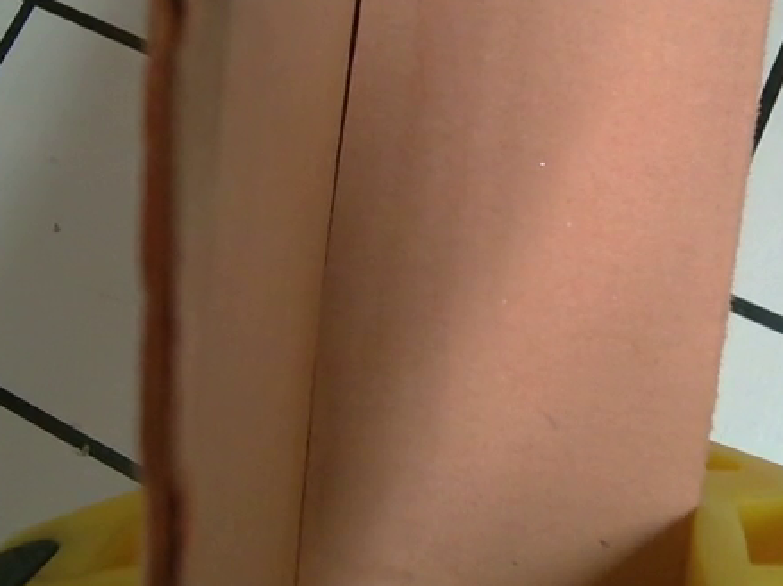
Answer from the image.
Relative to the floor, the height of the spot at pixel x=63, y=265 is 0 cm.
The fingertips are 8 cm off the floor.
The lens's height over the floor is 18 cm.
